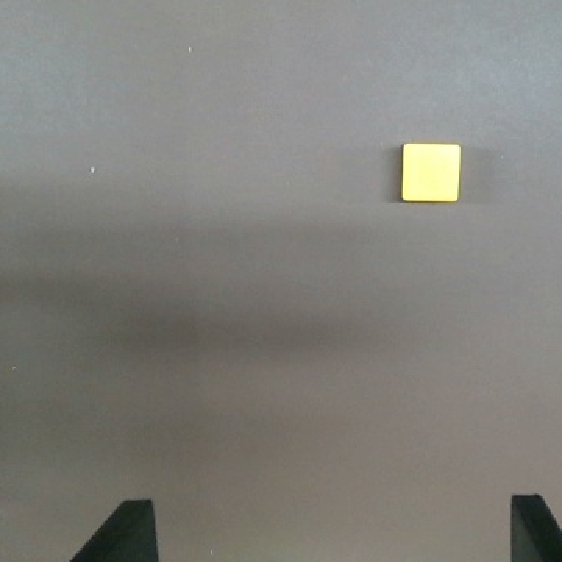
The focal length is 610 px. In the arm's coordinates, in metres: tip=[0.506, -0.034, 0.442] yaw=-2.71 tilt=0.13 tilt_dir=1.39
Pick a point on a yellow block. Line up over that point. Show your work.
Yellow block: pixel (430, 166)
Spot straight below the gripper: (392, 246)
Offset right in the image ≈ 0.035 m
Offset up in the image ≈ 0.079 m
Image right, in the arm's axes = (cos(yaw), sin(yaw)) = (cos(-2.71), sin(-2.71)) = (-0.908, -0.418)
Image up, in the arm's axes = (-sin(yaw), cos(yaw)) = (0.418, -0.908)
Move = offset right × image right + offset up × image up = 0.035 × (-0.908, -0.418) + 0.079 × (0.418, -0.908) = (0.001, -0.086) m
Target = tip + move = (0.506, -0.034) + (0.001, -0.086) = (0.507, -0.120) m
Distance to move = √(0.001² + (-0.086)²) = 0.086 m
Already lined up (within 0.02 m)? 0.086 ≥ 0.02, so no
